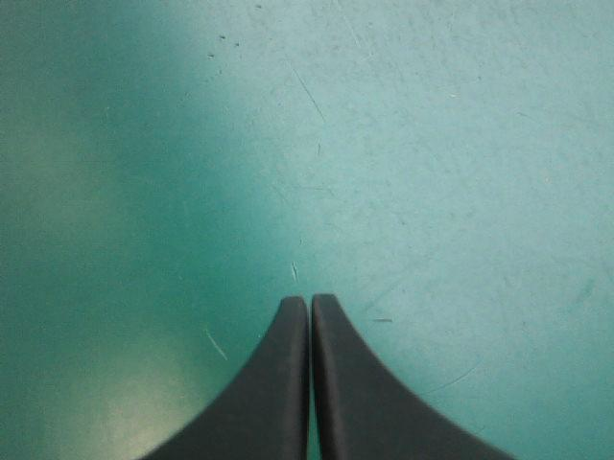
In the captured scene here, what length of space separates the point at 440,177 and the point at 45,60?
0.810ft

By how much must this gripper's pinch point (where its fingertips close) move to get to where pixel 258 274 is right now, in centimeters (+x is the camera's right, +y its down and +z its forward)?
(-2.6, 0.5, 13.5)

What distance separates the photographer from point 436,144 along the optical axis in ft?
0.876

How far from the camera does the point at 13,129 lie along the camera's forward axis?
0.934 feet

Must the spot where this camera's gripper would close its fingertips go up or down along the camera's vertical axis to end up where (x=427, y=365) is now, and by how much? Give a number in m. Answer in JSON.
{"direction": "down", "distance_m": 0.048}

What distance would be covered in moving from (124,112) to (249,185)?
89 millimetres

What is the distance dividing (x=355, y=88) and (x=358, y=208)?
0.238 feet

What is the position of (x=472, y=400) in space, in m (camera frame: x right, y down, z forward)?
(0.083, 0.095, 0.234)

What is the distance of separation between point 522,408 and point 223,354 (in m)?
0.150

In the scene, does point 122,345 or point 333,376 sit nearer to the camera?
point 333,376

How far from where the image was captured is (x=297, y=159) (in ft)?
0.885

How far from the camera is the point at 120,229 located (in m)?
0.266

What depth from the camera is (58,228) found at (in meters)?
0.268

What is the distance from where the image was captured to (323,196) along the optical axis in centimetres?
26.3

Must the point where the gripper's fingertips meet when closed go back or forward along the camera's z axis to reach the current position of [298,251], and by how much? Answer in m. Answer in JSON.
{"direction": "forward", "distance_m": 0.137}

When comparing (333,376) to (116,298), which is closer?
(333,376)

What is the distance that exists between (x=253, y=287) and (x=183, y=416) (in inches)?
2.84

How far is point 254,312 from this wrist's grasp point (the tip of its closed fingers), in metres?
0.135

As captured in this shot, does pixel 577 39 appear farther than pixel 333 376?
Yes

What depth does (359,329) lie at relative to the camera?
245 mm

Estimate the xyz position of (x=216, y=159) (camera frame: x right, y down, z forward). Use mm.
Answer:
(-50, -27, 273)

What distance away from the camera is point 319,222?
0.260 meters

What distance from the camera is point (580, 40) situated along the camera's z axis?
10.99 inches

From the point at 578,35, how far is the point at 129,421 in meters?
0.326

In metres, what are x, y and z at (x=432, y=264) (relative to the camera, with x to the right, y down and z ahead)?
(0.068, 0.031, 0.251)
